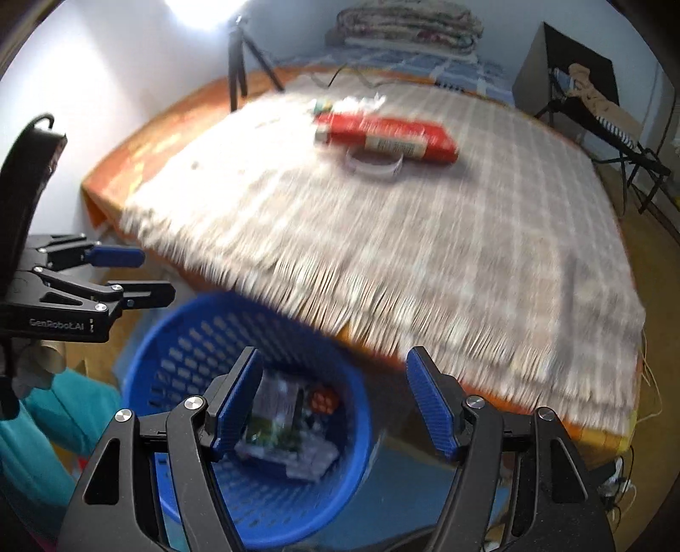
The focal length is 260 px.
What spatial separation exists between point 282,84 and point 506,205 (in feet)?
1.696

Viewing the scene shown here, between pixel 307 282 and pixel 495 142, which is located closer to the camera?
pixel 307 282

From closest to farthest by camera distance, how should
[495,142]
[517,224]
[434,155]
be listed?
[517,224]
[434,155]
[495,142]

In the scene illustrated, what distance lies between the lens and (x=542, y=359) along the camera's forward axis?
0.136 metres

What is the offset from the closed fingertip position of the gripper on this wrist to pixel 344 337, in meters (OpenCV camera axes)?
(0.005, -0.001, 0.036)

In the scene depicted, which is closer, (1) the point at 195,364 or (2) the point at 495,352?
(2) the point at 495,352

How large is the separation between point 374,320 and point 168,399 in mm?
271

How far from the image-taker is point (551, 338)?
140 millimetres

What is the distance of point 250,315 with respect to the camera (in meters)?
0.274

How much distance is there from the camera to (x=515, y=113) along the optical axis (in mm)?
385

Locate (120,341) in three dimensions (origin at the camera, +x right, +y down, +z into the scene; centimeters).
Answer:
(-55.9, 15.6, 50.1)

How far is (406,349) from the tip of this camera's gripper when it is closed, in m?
0.053

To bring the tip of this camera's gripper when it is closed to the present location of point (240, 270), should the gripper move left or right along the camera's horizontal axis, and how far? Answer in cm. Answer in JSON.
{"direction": "left", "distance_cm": 7.5}

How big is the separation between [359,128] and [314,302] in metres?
0.175

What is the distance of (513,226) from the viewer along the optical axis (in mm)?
200

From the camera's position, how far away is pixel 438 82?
399 millimetres

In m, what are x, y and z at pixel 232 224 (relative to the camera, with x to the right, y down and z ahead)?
(-0.094, -0.053, 0.223)

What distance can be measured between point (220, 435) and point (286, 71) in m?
0.840

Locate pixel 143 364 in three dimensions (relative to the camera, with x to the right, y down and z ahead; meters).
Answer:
(-0.207, 0.089, 0.217)

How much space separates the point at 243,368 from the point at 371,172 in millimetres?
205

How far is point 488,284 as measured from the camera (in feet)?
0.573

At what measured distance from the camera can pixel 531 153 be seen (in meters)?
0.275

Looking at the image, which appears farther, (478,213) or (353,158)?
(353,158)

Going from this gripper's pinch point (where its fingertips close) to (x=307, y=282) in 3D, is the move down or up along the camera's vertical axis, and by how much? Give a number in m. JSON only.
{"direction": "up", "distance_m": 0.036}

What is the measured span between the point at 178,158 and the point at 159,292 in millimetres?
287

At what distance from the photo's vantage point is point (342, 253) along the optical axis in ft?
0.645

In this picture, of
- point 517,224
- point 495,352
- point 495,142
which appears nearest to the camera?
point 495,352
